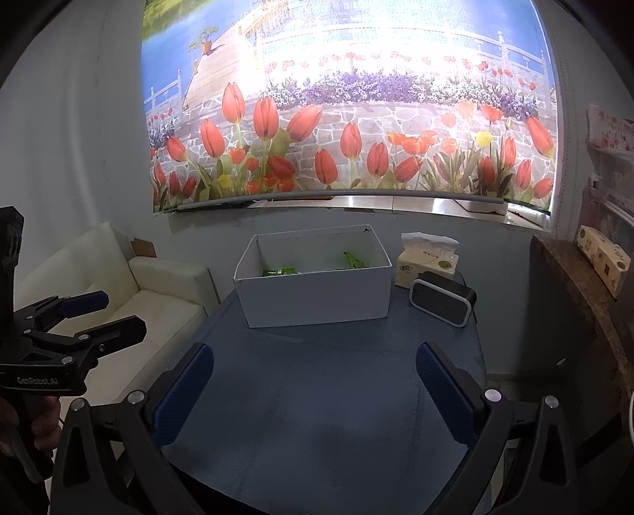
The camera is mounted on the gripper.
From where the picture was taken, the surface at (183,245) is about 1006 millimeters away.
For the surface at (349,171) versus the surface at (176,425), the deeper object is the surface at (349,171).
When the surface at (126,304) and the surface at (211,134) are compared by camera distance, the farther is the surface at (126,304).
In this image, the depth of the surface at (336,208) is roughly 701 millimeters.
The depth of the surface at (170,355) is 816 millimeters.
The surface at (336,208) lies at a distance from the surface at (211,134) of about 470 millimeters.
